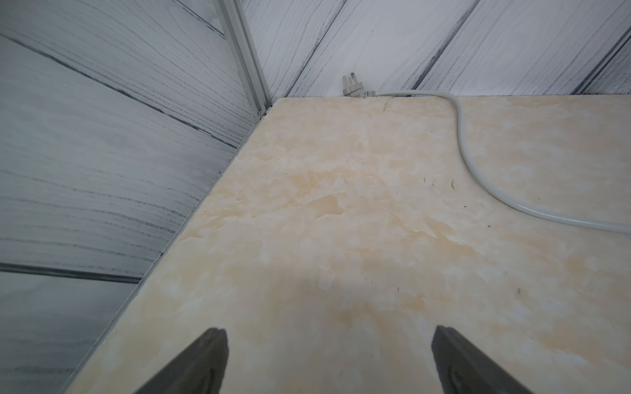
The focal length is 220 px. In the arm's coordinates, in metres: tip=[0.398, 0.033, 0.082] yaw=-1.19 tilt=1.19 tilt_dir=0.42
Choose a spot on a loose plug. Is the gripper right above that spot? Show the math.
Loose plug: pixel (351, 87)
Where the gripper would land: (330, 354)
Offset right in the image ≈ 0.049 m
Offset up in the image ≈ 0.339 m
Image right, in the arm's axes = (cos(yaw), sin(yaw)) = (cos(-1.19), sin(-1.19)) = (0.372, -0.928)
Image up, in the arm's axes = (-sin(yaw), cos(yaw)) = (0.928, 0.372)
Move = offset right × image right + offset up × image up = 0.049 × (0.372, -0.928) + 0.339 × (0.928, 0.372) = (0.333, 0.081) m
Target = tip + move = (0.398, 0.033) + (0.333, 0.081) = (0.731, 0.114) m
Distance to move = √(0.333² + 0.081²) = 0.343 m
Lined up (within 0.02 m)? 0.343 ≥ 0.02, so no
